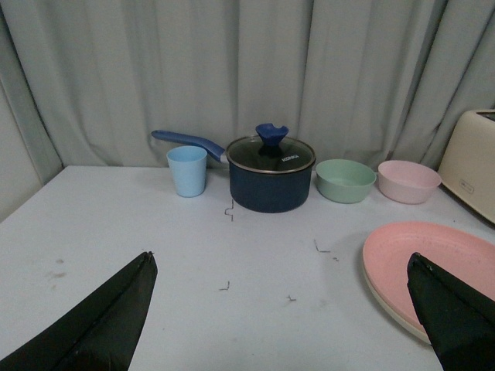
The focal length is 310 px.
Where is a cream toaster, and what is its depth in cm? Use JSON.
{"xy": [476, 154], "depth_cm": 57.3}
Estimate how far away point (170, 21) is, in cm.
52.9
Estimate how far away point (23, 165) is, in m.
0.603
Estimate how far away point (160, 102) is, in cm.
62.3
